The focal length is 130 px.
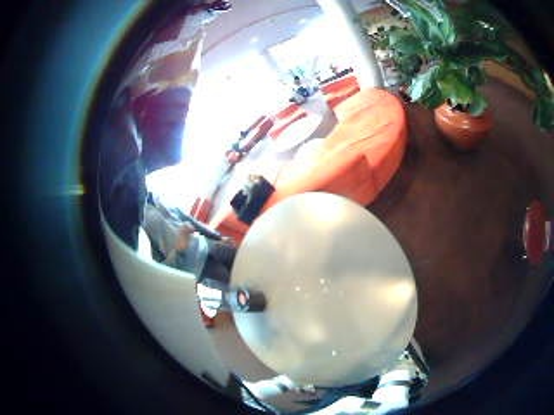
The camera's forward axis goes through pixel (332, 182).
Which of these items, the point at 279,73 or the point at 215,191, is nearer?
the point at 215,191

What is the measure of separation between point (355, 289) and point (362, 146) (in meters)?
1.139

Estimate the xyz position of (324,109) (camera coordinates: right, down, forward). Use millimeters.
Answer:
(-250, -2192, 3575)

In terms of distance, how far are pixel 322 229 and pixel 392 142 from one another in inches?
39.45

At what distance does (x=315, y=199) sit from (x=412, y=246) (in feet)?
3.017

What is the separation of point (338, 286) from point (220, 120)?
659.5cm

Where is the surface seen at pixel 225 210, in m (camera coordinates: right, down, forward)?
(-1.302, 0.333, 1.276)

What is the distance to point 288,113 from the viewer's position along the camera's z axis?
3426 millimetres

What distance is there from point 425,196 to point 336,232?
1.067 m

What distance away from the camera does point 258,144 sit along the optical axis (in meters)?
4.582

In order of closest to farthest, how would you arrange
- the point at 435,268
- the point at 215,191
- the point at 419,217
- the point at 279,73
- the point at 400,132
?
the point at 435,268 → the point at 419,217 → the point at 400,132 → the point at 215,191 → the point at 279,73

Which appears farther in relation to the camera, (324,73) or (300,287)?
(324,73)

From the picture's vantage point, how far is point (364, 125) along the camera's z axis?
141.8cm

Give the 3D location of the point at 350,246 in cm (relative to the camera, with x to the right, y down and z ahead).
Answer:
(6.0, 21.6, 41.0)

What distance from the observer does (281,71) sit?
182.18 inches

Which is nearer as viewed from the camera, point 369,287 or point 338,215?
point 369,287

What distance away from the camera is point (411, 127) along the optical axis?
1652 millimetres

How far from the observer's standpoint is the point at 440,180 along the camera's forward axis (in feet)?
3.524

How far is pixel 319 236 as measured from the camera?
0.481m

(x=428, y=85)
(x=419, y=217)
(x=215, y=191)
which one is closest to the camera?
(x=428, y=85)

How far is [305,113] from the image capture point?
302.9 cm

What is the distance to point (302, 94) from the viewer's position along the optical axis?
525.5 centimetres

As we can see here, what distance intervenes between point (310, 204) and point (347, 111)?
69.86 inches
